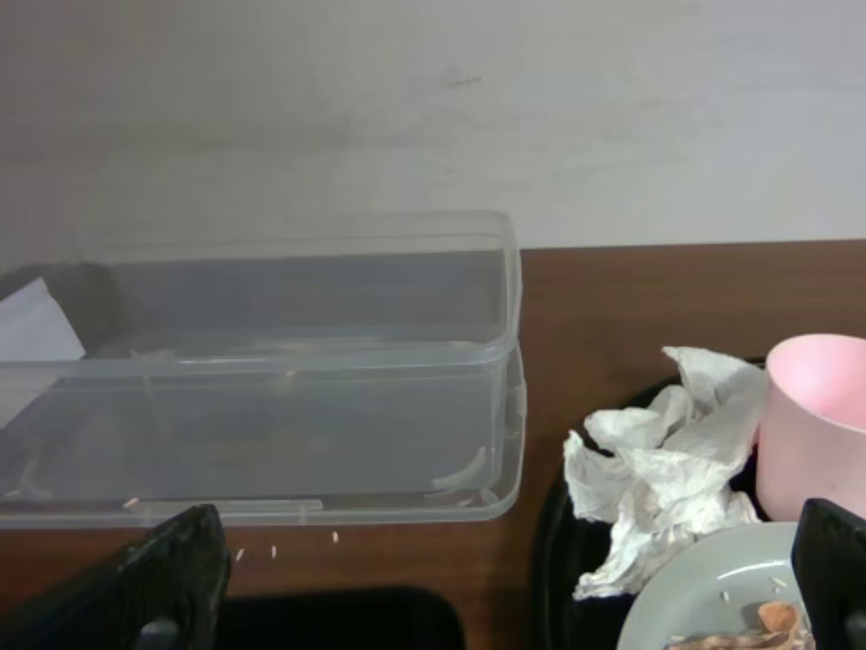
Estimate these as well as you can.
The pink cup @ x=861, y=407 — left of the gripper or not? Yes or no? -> No
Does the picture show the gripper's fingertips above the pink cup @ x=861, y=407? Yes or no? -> No
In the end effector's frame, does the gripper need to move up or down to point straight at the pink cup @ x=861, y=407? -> Down
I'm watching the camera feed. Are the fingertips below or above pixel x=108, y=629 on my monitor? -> Above
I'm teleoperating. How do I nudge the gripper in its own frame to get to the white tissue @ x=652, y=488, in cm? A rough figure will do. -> Right: 7 cm, down: 12 cm, forward: 15 cm
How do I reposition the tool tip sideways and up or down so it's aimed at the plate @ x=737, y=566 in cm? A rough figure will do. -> Right: 10 cm, down: 15 cm
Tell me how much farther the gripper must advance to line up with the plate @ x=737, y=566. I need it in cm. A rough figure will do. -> About 12 cm
